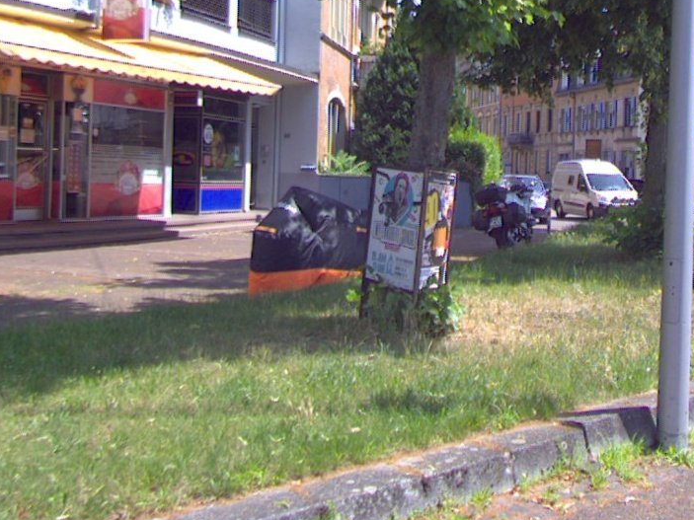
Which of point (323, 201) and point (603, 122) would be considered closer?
point (323, 201)

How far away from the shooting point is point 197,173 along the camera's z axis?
23.8 meters

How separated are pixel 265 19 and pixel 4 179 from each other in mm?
9730

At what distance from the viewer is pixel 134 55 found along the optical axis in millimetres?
16025

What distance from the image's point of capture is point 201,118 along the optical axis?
70.5 ft

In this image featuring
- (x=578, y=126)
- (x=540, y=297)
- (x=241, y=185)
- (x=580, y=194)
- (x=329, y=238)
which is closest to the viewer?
(x=540, y=297)

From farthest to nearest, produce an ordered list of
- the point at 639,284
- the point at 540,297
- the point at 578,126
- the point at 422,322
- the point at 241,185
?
the point at 578,126, the point at 241,185, the point at 639,284, the point at 540,297, the point at 422,322

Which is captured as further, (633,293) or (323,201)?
(323,201)

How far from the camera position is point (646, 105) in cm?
1296

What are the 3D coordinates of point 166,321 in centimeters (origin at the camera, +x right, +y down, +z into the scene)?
(-135, 43, 756)

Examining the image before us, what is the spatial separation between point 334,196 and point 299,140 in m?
14.4

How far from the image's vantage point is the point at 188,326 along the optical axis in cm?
710

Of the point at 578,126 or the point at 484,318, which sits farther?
the point at 578,126

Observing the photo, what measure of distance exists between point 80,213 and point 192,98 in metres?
3.36

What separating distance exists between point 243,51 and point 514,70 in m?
11.7

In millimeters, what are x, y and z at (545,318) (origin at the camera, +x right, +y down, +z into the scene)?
(1569, 441, 7706)

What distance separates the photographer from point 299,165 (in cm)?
2504

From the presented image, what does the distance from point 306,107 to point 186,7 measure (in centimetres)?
495

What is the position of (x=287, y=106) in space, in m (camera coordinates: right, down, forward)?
(-1.49, -3.79, 25.02)

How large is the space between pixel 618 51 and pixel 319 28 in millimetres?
14169

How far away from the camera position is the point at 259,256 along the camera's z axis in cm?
1052

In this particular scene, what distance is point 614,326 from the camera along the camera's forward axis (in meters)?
7.19

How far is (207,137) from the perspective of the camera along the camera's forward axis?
71.5ft
